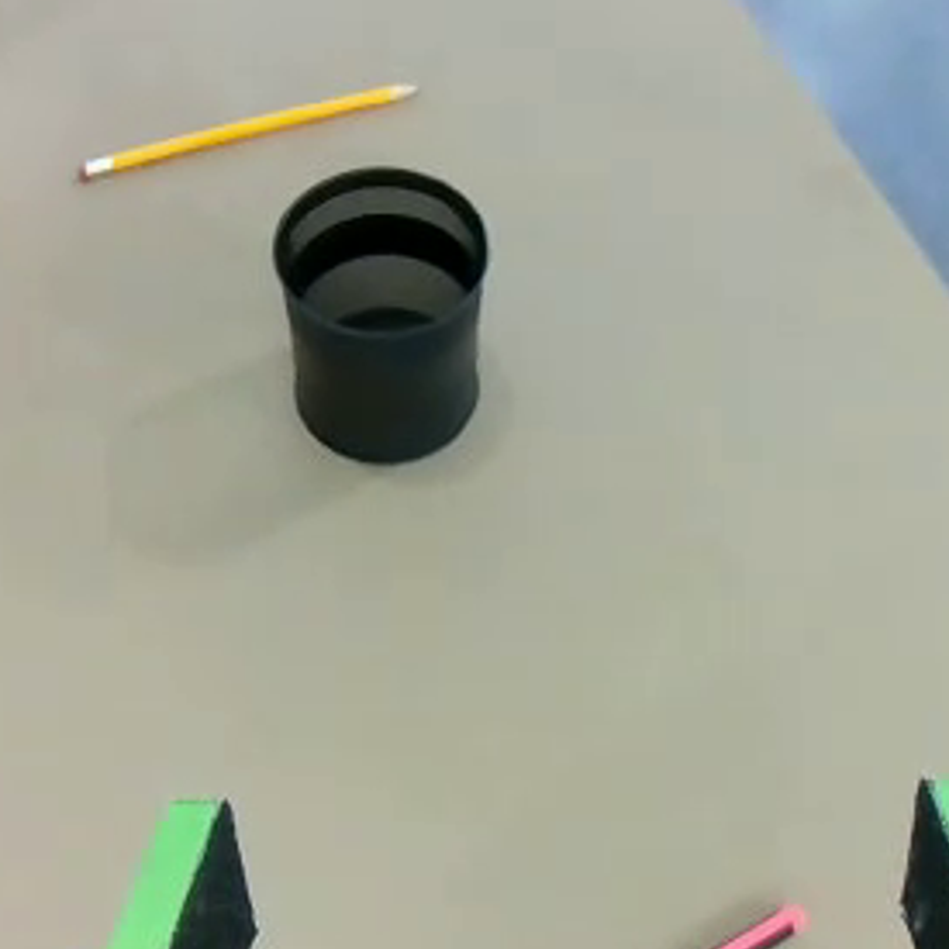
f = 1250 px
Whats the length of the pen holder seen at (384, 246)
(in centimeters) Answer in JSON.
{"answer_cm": 12.2}

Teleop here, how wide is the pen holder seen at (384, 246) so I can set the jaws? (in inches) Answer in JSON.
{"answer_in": 2.8}

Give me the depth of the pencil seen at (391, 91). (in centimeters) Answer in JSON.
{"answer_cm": 63.9}

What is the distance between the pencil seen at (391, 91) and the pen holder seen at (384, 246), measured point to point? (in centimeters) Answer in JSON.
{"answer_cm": 15.8}

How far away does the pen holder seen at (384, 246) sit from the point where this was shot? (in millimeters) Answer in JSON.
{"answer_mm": 523}

